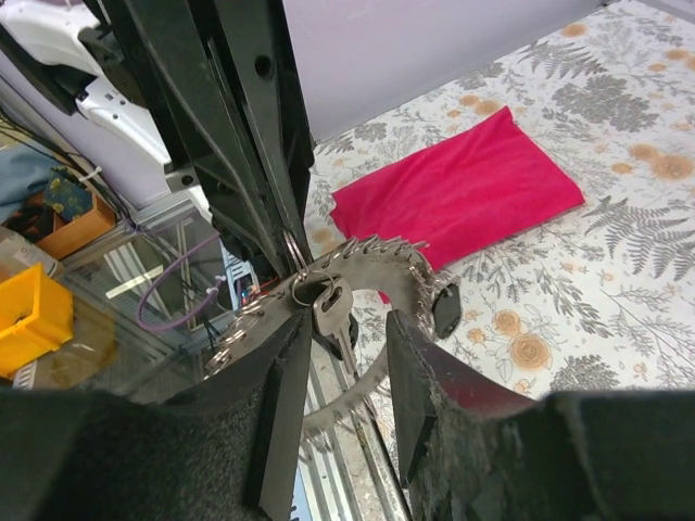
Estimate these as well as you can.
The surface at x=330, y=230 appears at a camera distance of 63.7cm.
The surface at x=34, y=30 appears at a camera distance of 36.8cm.
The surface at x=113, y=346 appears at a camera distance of 63.4cm.
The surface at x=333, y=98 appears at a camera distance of 79.1cm.
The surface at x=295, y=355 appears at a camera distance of 11.3cm.
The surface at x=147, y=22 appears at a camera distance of 15.5cm.
